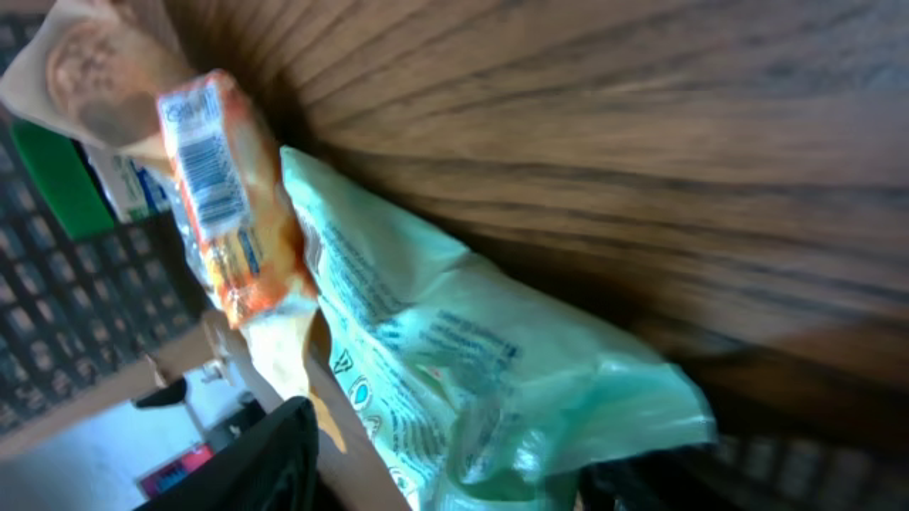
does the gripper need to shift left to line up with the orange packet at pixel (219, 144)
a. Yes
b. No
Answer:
a.
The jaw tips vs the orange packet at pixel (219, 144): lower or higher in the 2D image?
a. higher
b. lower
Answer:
b.
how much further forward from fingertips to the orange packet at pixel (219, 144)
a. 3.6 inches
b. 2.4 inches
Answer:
b.
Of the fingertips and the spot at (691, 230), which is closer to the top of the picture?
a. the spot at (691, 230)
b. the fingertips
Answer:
a.
